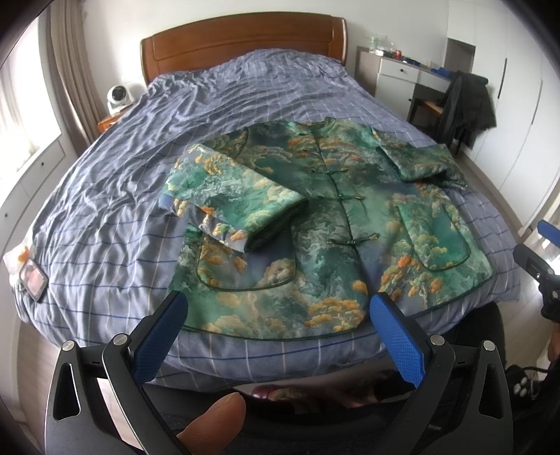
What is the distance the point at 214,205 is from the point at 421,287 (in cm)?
35.3

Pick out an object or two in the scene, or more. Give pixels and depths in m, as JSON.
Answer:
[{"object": "checked duvet", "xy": [140, 147], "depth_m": 0.597}]

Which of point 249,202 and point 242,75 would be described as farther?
point 242,75

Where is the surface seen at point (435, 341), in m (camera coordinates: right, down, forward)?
(0.062, 0.043, 0.060)

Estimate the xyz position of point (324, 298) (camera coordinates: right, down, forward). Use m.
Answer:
(0.061, 0.089, 0.276)

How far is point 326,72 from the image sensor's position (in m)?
1.200

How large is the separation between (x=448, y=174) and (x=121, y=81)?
2.643 m

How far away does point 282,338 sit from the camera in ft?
0.821

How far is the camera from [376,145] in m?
0.530

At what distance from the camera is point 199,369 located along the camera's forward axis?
0.252 meters

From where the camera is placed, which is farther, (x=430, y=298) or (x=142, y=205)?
(x=142, y=205)

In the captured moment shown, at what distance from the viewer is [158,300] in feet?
0.903

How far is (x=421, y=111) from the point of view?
1887mm

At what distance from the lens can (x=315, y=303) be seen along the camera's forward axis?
27.4 cm

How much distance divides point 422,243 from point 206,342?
36.8 cm

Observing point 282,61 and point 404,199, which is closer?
point 404,199

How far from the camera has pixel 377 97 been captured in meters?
1.500

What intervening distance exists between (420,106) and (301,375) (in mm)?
2709
